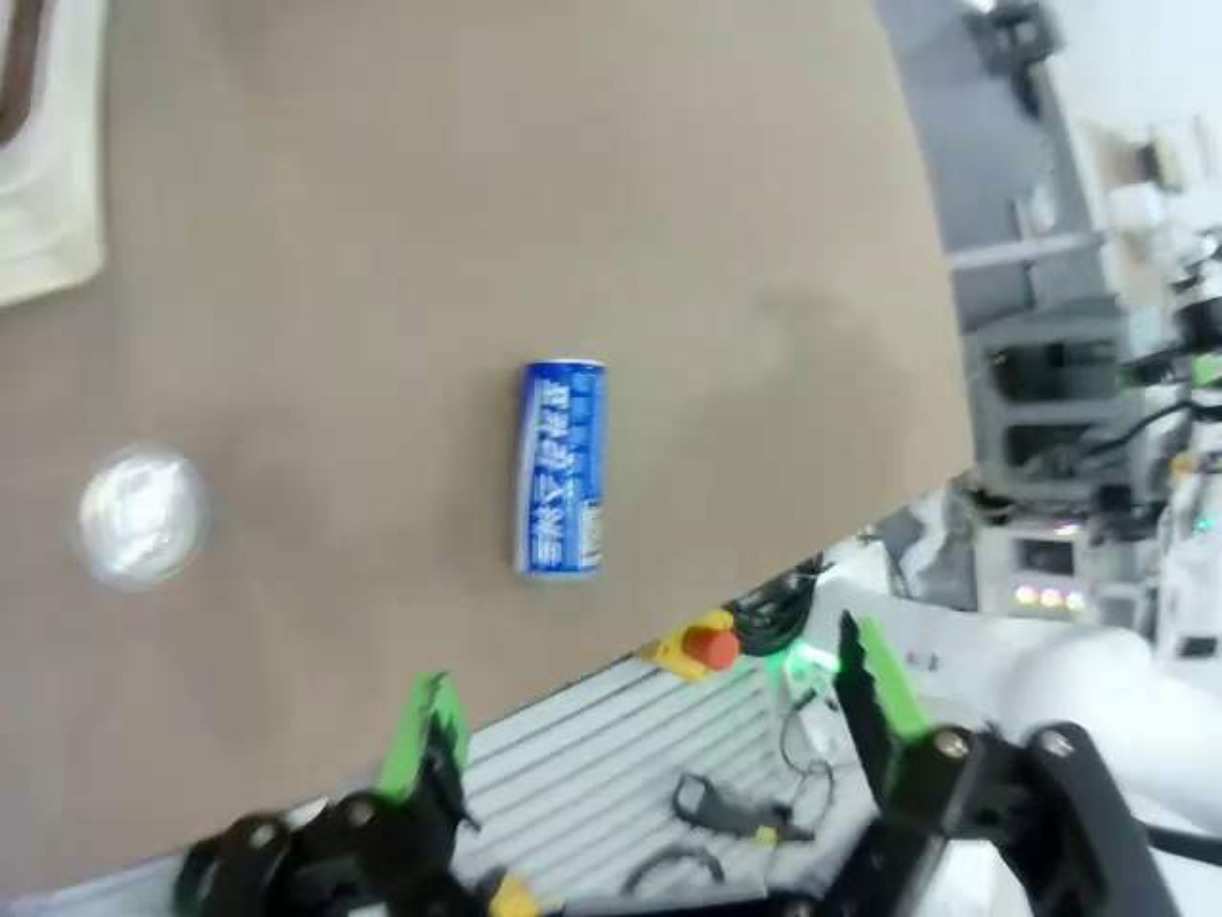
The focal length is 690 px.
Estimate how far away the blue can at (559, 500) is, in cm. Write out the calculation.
True size ≈ 13.3 cm
Opposite edges: (557, 578), (563, 360)
Size in pixels = √((563 - 557)² + (578 - 360)²) = 218 px
Depth = focal length · true size / size in pixels = 690 · 13.3 / 218 = 42.1 cm
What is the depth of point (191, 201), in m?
0.335
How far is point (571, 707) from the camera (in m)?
0.637
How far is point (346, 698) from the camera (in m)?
0.393
